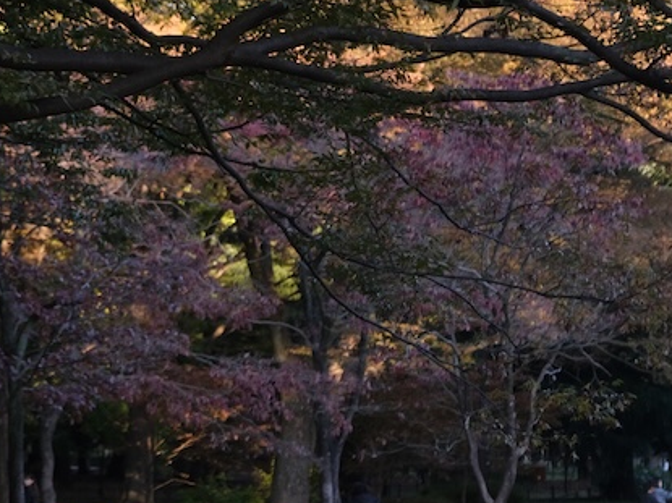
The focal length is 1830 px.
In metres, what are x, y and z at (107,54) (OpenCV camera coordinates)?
(-1.17, -1.02, 9.38)

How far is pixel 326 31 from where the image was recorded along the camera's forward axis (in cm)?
920

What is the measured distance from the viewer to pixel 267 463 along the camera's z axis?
40.8 meters

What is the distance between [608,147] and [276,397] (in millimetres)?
9456

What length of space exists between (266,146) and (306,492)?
17.1 meters

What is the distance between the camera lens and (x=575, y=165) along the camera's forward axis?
2389 centimetres

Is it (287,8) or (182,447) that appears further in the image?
(182,447)

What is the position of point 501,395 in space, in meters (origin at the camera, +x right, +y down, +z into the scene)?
(2.97, 2.60, 33.26)

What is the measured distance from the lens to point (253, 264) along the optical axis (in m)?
31.3

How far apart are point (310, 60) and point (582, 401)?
39.7 ft

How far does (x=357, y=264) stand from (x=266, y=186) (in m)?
0.94

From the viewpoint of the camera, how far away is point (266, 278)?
31.7 meters

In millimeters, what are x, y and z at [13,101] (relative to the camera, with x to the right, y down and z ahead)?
(-1965, -919, 11121)

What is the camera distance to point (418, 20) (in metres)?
24.4

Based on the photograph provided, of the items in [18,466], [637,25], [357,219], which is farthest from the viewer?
[18,466]

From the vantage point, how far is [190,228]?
26.5 m

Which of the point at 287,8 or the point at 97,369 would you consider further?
the point at 97,369

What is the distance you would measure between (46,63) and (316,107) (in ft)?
6.85

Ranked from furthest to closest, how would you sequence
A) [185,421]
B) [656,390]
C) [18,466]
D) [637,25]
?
[656,390], [185,421], [18,466], [637,25]

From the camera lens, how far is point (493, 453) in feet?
133

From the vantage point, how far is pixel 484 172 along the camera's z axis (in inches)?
913

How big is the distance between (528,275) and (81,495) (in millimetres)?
38170
